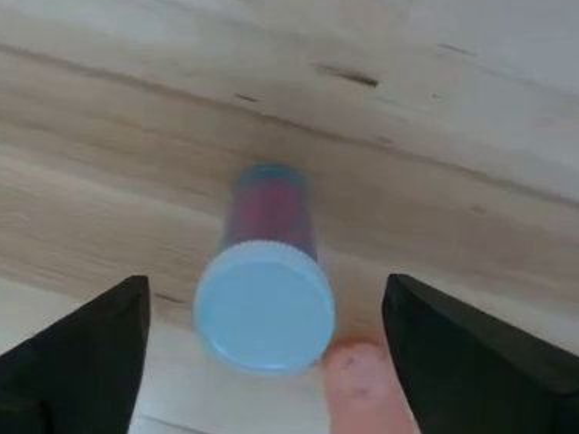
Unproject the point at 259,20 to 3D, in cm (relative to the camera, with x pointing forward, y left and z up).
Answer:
(13.7, 0.8, 5.4)

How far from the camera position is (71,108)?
0.476ft

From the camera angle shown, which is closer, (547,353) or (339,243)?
(547,353)

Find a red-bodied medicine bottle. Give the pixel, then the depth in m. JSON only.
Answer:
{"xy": [264, 274], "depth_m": 0.097}

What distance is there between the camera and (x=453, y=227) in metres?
0.162

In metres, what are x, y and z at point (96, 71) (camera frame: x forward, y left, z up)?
(0.141, 0.057, 0.043)

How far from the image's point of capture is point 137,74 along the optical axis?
0.465 feet

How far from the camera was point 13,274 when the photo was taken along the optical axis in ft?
0.553

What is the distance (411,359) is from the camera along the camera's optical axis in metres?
0.096

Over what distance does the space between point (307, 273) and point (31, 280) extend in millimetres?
121

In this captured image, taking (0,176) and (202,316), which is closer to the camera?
(202,316)

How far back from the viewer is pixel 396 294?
10.3 cm

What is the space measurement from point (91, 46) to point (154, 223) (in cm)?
5.8

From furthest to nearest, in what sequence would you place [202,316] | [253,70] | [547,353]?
[253,70], [202,316], [547,353]

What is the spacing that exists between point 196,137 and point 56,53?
48 millimetres

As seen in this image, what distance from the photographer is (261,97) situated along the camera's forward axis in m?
0.145

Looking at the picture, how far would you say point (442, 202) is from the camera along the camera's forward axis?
0.522 ft
